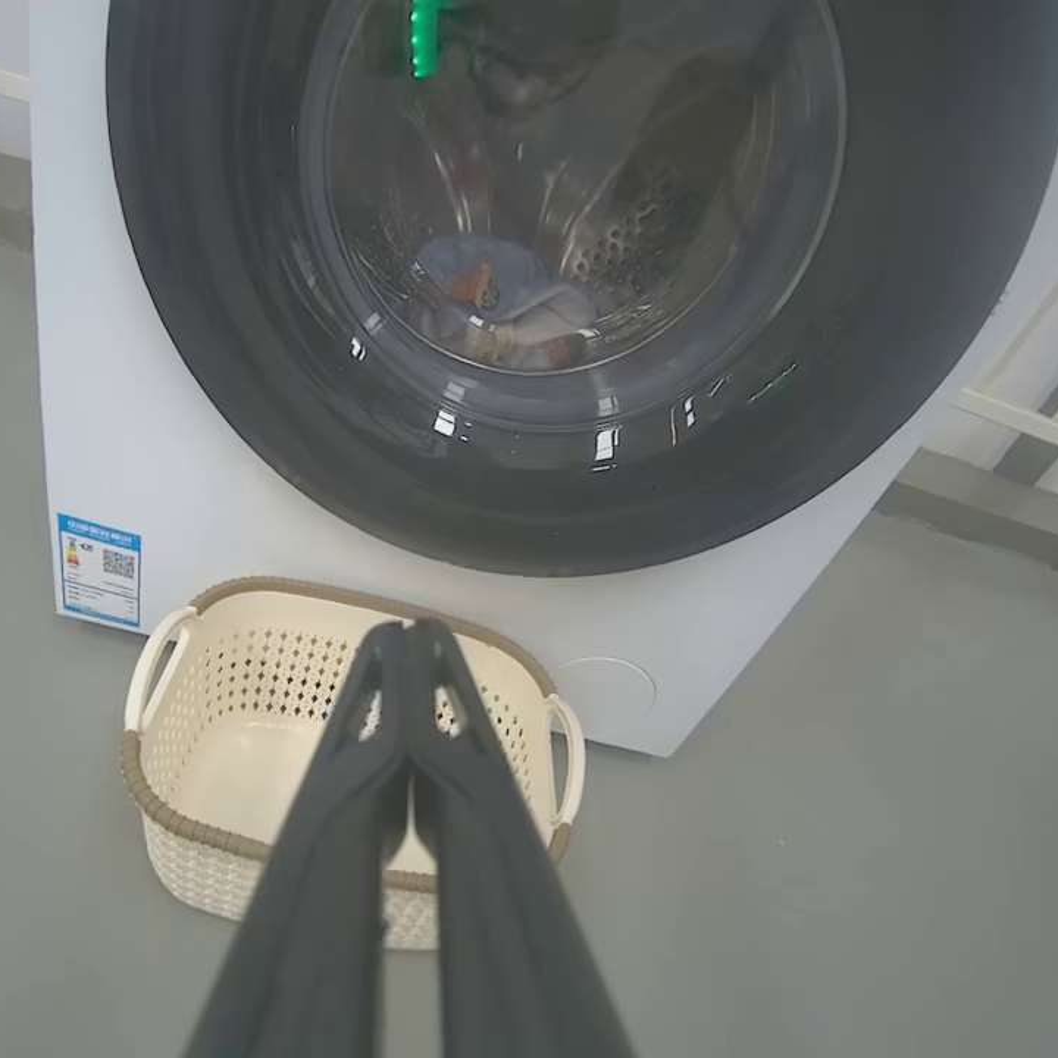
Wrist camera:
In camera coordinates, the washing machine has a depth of 20 in.
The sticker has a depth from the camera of 22 in.
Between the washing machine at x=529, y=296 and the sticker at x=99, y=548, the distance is 15 in.
